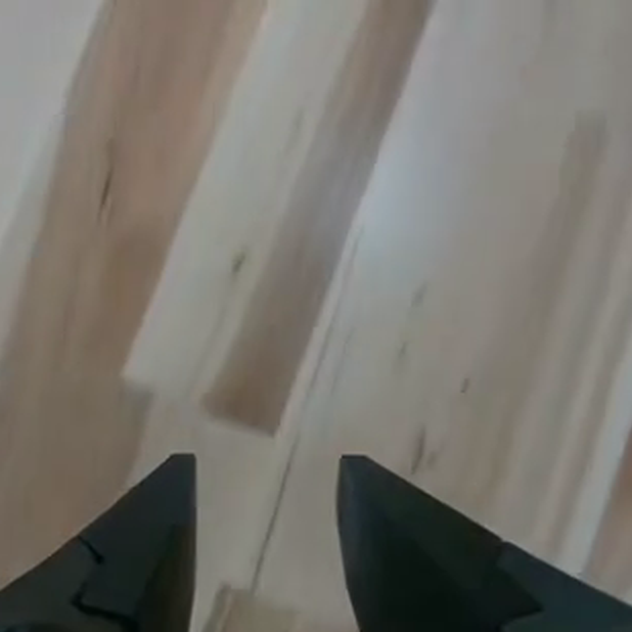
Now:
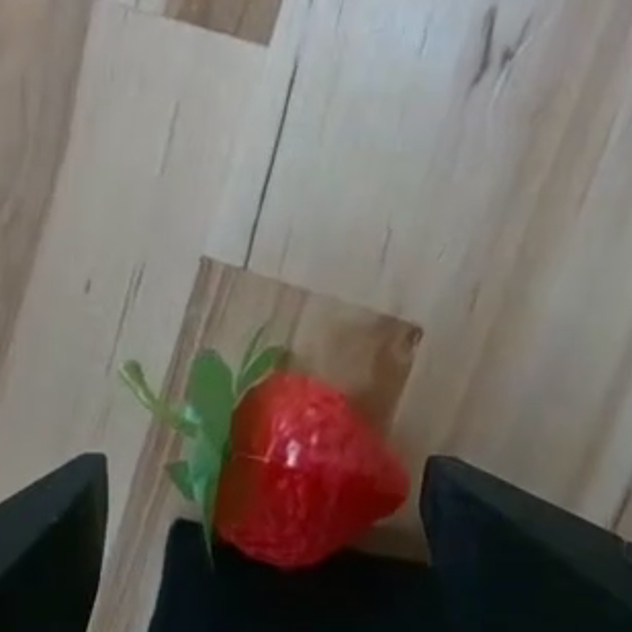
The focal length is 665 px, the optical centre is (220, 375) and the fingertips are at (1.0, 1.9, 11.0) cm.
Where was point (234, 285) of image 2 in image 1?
[243, 604]
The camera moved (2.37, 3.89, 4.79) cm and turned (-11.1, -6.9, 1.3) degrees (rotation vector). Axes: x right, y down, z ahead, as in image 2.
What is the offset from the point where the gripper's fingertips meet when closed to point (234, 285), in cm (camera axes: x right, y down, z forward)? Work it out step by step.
In image 1: (243, 604)
Lens distortion: small
Without the rotation = (243, 604) rotated by (11.1, 6.9, -1.3) degrees = (325, 468)
Disparity in y = 468 - 285 = 183 px
Pixels from centre = 468 - 375 = 93 px
Depth = (focal length · move down - pixels from centre · move ahead) / disparity = (665 · 3.89 - 93 · 4.79) / 183 = (2586.85 - 445.47) / 183 = 2141.38 / 183 = 11.7 cm
Right of the camera = (x - centre x) · depth / focal length = (234 - 220) · 11.7 / 665 = 0.2 cm
Down from the camera = (y - centre y) · depth / focal length = (285 - 375) · 11.7 / 665 = -1.6 cm
Offset = (right, down, depth) - fingertips = (0.2, -1.6, 11.7) - (1.0, 1.9, 11.0) = (-0.8, -3.5, 0.7) cm
Would the fingertips close on that exact spot? no
